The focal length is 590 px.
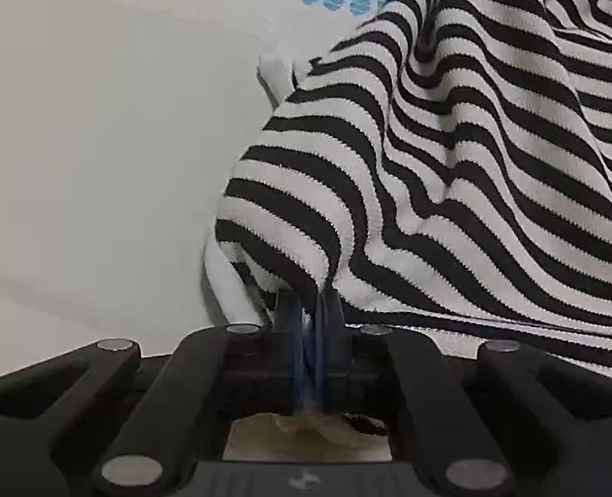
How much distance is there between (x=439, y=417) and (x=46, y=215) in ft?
0.614

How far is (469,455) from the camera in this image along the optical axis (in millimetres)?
67

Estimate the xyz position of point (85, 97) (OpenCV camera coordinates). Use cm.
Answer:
(-9.6, -6.4, 23.5)

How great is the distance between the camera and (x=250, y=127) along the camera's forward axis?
249 millimetres

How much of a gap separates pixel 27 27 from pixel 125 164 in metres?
0.090

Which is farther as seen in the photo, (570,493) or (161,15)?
(161,15)

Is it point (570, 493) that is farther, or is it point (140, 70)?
point (140, 70)

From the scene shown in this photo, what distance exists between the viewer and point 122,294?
213mm

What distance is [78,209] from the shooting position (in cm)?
21.9

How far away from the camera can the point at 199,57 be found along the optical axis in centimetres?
25.6

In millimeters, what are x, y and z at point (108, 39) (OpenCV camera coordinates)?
(-93, -95, 248)

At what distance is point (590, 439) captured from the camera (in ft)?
0.216

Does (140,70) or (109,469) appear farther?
(140,70)

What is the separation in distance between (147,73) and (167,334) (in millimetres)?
117

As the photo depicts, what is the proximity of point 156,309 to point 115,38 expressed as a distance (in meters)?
0.129

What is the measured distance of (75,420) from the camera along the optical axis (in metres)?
0.072

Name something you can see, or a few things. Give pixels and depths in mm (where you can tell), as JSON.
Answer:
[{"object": "bed cover", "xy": [9, 103], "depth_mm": 225}, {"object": "black-and-white striped garment", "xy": [546, 183]}]

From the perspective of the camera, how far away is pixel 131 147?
23.3cm
